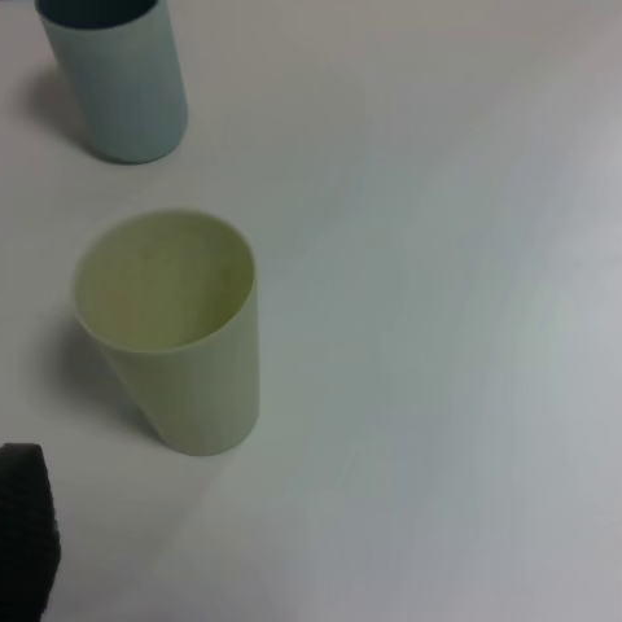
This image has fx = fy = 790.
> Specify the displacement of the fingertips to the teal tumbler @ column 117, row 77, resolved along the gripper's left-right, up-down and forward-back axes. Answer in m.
0.132 meters left, 0.023 meters up, 0.369 meters forward
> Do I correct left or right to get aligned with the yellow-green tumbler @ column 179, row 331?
left
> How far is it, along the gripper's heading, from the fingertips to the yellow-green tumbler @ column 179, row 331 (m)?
about 0.258 meters
